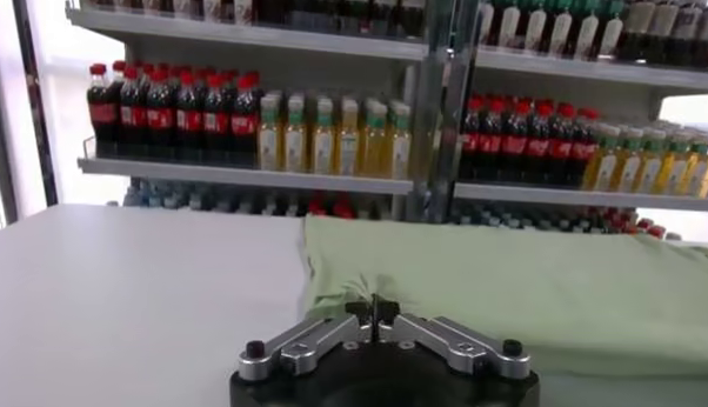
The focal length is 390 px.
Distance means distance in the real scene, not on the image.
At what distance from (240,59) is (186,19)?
12.74 inches

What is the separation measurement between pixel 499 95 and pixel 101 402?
1.381m

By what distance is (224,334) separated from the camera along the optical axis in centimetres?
30.4

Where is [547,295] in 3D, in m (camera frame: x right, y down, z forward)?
(0.193, 0.092, 0.384)

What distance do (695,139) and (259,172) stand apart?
1.287 meters

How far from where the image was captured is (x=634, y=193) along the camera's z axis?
1170mm

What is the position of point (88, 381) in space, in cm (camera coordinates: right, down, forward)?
(-17.3, 11.6, 24.6)

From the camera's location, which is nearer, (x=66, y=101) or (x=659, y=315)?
(x=659, y=315)

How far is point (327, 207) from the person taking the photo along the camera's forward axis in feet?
3.929

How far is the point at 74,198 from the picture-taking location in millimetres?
1654

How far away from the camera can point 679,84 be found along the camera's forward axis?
1095 mm

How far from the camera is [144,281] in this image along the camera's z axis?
14.19 inches

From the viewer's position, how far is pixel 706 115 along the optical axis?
148.8cm

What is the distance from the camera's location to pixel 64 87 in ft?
4.952

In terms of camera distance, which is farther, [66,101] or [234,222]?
[66,101]

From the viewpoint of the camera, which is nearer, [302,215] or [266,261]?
[266,261]

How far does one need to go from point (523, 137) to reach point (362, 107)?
1.537 feet

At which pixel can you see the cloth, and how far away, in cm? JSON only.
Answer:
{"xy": [522, 297], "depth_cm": 37.4}
